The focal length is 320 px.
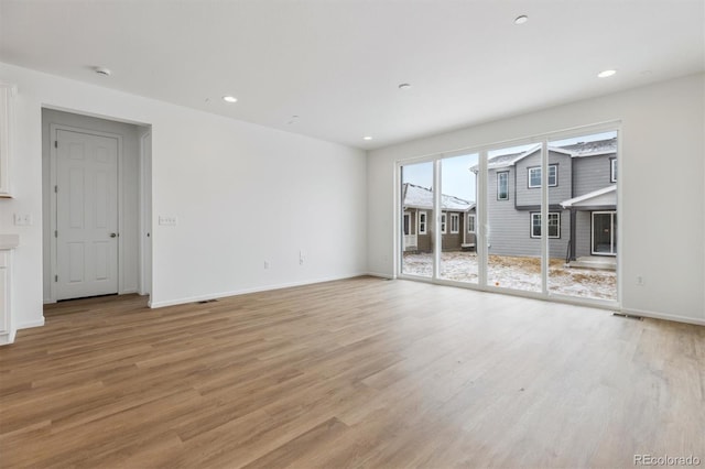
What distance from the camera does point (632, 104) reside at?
4.01m

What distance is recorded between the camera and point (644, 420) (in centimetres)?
185

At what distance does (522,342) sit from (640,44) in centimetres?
307

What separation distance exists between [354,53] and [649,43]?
9.21 ft

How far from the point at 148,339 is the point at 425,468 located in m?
2.92

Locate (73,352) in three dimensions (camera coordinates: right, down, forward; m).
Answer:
(-2.51, 1.06, 2.85)

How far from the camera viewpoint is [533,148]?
16.3ft

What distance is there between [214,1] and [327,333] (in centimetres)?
309

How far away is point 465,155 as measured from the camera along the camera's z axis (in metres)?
5.79

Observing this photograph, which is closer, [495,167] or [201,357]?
[201,357]

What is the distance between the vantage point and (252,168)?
5.44 meters

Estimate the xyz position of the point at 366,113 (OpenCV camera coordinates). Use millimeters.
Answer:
(213, -1869, 4910)

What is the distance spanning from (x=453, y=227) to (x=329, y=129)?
2.96m

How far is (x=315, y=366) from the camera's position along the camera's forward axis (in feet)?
8.48

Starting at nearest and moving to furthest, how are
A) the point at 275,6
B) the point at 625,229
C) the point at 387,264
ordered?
the point at 275,6, the point at 625,229, the point at 387,264

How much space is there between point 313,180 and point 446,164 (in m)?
2.62

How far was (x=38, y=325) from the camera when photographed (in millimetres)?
3584

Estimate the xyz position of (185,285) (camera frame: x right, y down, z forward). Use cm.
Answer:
(-246, 76, 468)

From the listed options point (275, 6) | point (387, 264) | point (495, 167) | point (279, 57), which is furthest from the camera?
point (387, 264)

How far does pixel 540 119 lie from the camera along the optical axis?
4770 millimetres

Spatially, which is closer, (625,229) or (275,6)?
(275,6)

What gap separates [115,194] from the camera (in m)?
5.23

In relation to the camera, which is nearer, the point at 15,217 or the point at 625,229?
the point at 15,217
